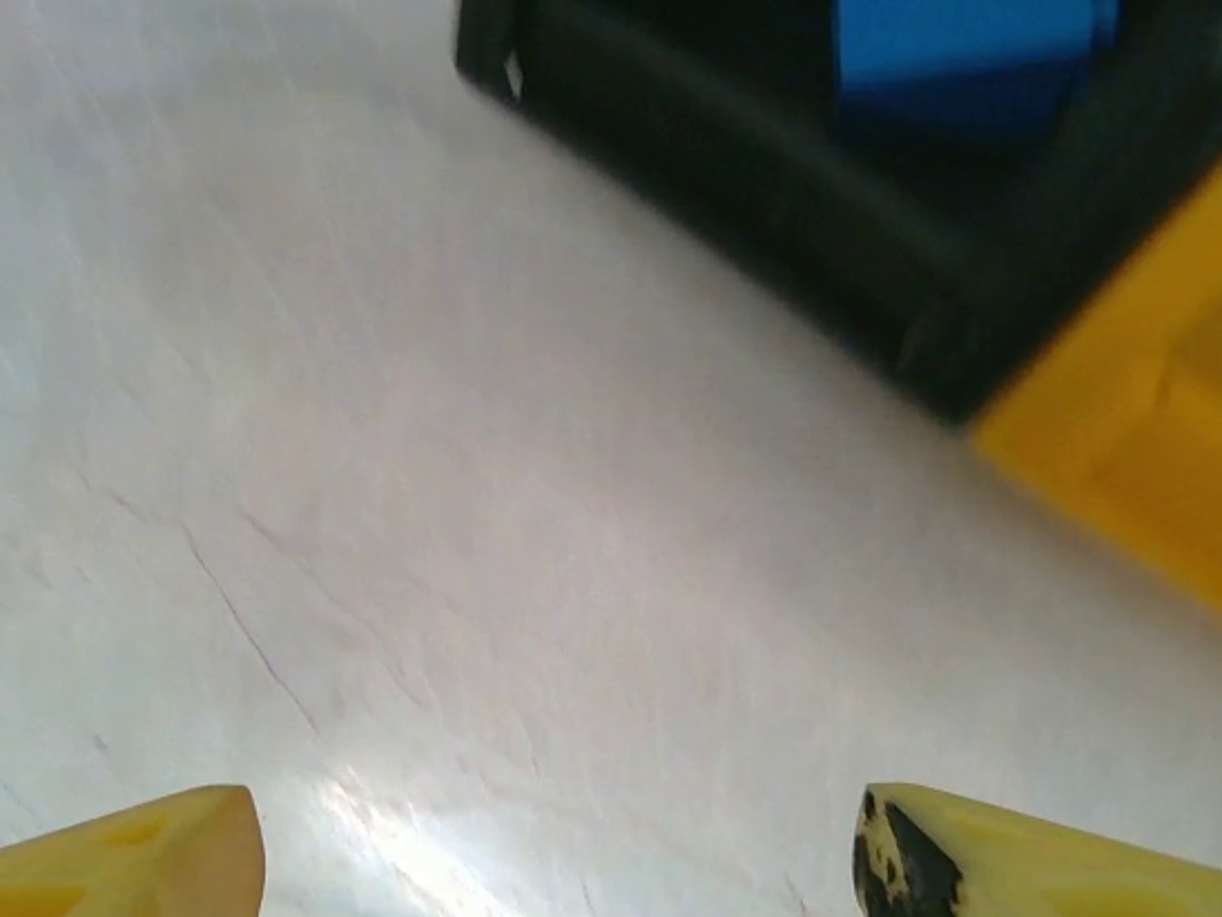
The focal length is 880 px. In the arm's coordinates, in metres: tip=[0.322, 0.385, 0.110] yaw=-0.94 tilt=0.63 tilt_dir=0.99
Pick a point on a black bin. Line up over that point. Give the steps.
Black bin: at (777, 206)
Spot straight below the gripper: (667, 719)
Offset right in the image ≈ 0.027 m
Offset up in the image ≈ 0.088 m
Image right, in the arm's axes = (cos(yaw), sin(yaw)) = (cos(-0.94), sin(-0.94)) = (0.590, -0.808)
Image up, in the arm's axes = (-sin(yaw), cos(yaw)) = (0.808, 0.590)
Move = offset right · image right + offset up · image up = 0.027 · (0.590, -0.808) + 0.088 · (0.808, 0.590) = (0.087, 0.030) m
Goal = tip + move = (0.322, 0.385) + (0.087, 0.030) = (0.409, 0.415) m
Distance to move = √(0.087² + 0.030²) = 0.092 m
Lined up to begin with (within 0.02 m)? 0.092 ≥ 0.02, so no
